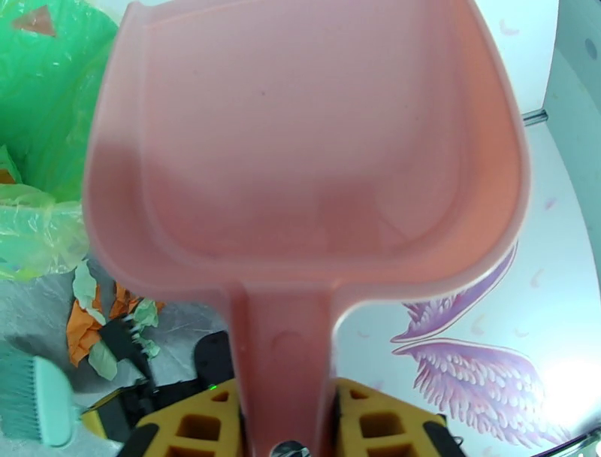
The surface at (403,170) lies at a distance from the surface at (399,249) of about 2.5 cm.
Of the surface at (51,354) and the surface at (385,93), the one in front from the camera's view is the surface at (385,93).
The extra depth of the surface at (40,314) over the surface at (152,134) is 18.7 cm.
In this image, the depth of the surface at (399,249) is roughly 9.5 cm.
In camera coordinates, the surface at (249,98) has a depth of 10.2 cm.
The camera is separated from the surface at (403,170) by 9.7 cm.
